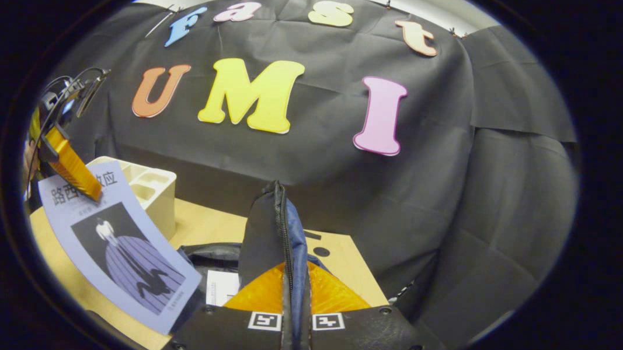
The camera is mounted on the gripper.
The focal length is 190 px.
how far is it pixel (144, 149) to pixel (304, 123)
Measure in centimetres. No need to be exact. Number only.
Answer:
68
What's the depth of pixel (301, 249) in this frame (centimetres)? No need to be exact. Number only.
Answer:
14
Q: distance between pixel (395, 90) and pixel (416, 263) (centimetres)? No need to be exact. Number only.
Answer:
77
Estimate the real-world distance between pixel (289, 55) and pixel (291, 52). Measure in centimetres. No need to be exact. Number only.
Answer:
2
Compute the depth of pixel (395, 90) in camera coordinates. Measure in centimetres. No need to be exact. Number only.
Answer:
55
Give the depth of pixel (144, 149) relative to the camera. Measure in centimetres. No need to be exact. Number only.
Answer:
58
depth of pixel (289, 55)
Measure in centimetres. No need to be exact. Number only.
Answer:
57
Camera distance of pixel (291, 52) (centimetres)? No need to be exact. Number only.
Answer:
57
